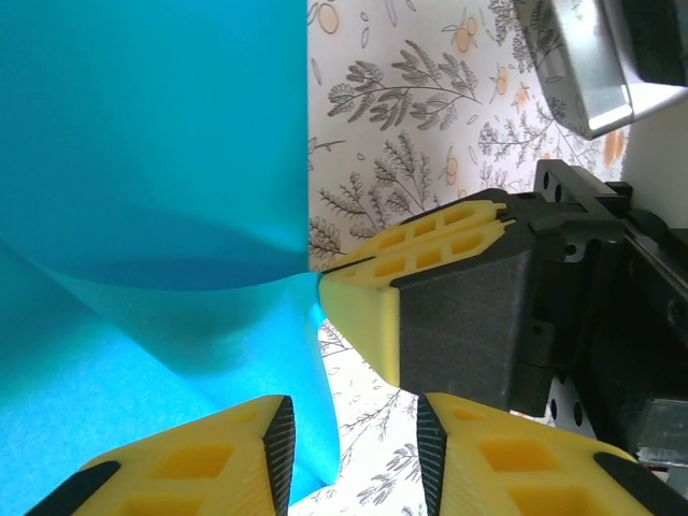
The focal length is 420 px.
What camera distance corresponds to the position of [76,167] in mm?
97

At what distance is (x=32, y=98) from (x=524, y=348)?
13.5cm

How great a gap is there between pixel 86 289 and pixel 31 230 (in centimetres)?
1.8

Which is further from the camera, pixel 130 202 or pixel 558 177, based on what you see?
pixel 558 177

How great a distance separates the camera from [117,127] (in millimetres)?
101

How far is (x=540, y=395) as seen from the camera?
0.405 ft

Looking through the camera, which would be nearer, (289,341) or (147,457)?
(147,457)

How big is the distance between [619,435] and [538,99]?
0.24m

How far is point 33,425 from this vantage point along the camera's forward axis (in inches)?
3.90

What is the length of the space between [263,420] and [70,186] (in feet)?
0.23

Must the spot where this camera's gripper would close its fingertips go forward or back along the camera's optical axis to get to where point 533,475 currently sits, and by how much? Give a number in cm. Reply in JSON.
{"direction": "back", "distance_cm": 3.5}

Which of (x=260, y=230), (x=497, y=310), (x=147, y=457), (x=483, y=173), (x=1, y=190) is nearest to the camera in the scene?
(x=147, y=457)

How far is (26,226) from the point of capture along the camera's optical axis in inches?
3.60

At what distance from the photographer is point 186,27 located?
10.9cm

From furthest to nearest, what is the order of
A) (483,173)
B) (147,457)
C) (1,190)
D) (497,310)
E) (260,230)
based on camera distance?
(483,173) → (260,230) → (497,310) → (1,190) → (147,457)

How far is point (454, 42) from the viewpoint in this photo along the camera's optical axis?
0.20 metres

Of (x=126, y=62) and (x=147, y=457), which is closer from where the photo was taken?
(x=147, y=457)

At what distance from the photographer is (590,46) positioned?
9.2 cm

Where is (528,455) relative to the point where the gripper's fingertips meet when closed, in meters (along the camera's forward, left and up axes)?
(-0.024, -0.029, 0.001)

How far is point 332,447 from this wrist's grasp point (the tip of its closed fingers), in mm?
93

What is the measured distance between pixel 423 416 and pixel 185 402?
0.252 feet

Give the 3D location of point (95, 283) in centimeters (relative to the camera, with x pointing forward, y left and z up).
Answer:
(10.2, 6.2, -0.6)

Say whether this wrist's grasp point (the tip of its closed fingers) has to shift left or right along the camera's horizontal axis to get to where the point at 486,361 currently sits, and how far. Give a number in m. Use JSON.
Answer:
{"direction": "right", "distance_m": 0.037}

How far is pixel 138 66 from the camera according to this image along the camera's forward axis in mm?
102

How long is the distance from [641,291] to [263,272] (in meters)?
0.11

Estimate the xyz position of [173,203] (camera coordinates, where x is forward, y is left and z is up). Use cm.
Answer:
(11.4, 4.8, 1.5)

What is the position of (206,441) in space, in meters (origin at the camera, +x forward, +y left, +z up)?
(0.070, 0.024, -0.031)
